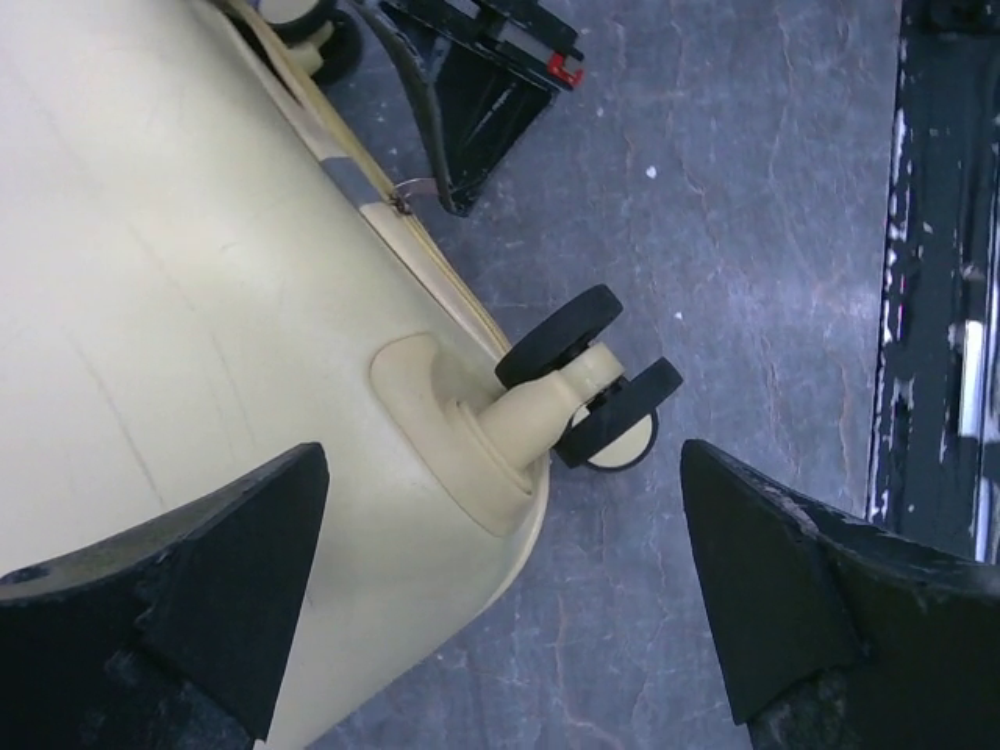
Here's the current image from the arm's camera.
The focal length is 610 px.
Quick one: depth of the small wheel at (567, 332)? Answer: 8.4 inches
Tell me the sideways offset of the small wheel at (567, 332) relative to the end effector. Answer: right by 0.9 inches
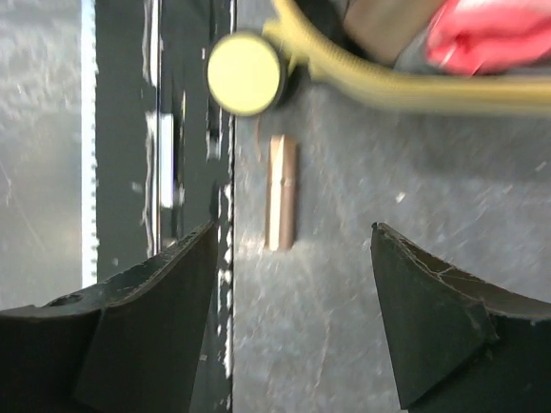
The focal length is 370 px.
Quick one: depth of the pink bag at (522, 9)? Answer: 6.1 inches
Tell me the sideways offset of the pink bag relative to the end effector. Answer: right by 3.8 inches
